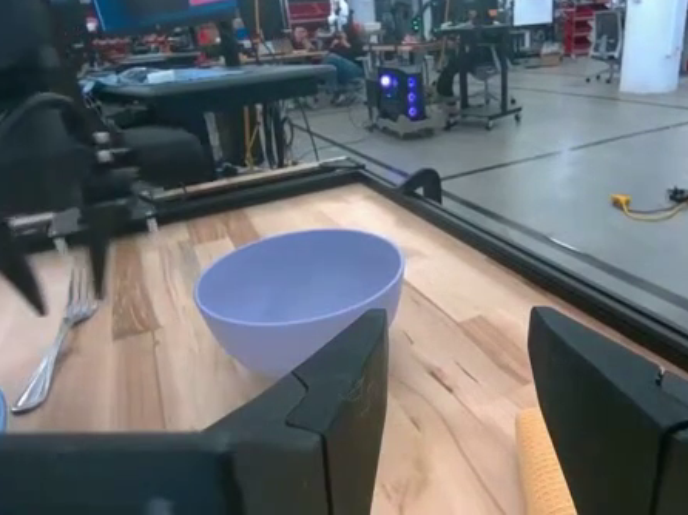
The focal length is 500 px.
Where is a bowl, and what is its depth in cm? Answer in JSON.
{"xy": [284, 292], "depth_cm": 41.9}
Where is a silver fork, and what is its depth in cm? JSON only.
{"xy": [82, 304], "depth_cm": 49.1}
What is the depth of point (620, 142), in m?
4.23
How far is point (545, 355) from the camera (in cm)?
9.5
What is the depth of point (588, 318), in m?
0.42
